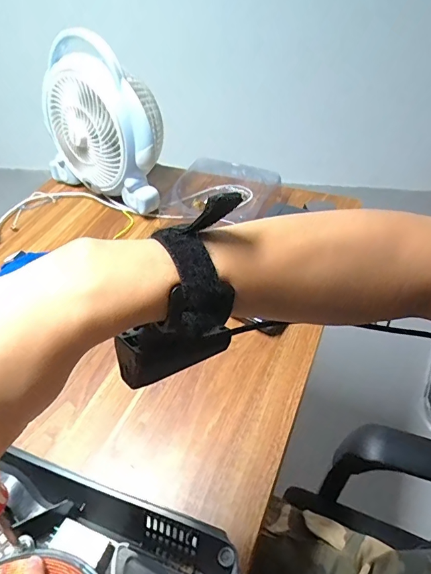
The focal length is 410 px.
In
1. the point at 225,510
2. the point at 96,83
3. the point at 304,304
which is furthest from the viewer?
the point at 96,83

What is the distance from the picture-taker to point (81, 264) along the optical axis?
7.81 inches

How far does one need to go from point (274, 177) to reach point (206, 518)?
0.544 m

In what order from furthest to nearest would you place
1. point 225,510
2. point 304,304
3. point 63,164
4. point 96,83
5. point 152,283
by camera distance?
point 63,164 → point 96,83 → point 225,510 → point 304,304 → point 152,283

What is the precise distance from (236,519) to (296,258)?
276 mm

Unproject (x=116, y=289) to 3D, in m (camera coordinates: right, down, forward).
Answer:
(-0.047, 0.001, 0.193)

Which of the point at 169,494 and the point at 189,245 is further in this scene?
the point at 169,494

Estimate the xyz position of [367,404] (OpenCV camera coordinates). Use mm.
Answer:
(520, 404, 1413)

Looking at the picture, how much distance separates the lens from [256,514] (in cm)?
38.1

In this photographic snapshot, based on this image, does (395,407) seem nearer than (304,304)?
No

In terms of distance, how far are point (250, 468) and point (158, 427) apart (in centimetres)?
10.7

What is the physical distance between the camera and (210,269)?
0.210m

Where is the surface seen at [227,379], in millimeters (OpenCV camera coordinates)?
(14, 108, 479)

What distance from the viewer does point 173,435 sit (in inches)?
17.24

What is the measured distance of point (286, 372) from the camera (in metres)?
0.485

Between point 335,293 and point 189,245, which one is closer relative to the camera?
point 189,245

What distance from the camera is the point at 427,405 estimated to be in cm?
119.6

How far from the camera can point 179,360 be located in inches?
9.79

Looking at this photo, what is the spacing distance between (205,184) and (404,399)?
1036 mm

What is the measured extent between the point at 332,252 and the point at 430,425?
3.883ft

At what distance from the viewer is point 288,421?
0.443 m

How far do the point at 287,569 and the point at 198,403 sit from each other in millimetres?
220

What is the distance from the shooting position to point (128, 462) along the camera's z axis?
415mm
